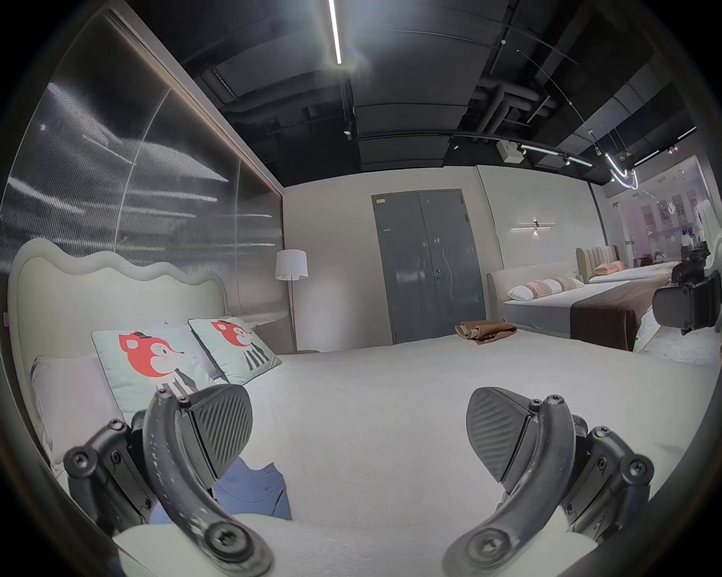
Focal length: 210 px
(1) So how far away from us is the surface at (435, 274) in this picture?
Options: 292 cm | 158 cm
Solution: 292 cm
(2) Estimate the distance from the camera to the surface at (370, 288).
Options: 294 cm | 641 cm | 135 cm
Solution: 294 cm
(3) Please tell me the depth of the surface at (278, 223) as seen from the camera.
Options: 621 cm | 293 cm | 1315 cm | 138 cm
Solution: 293 cm
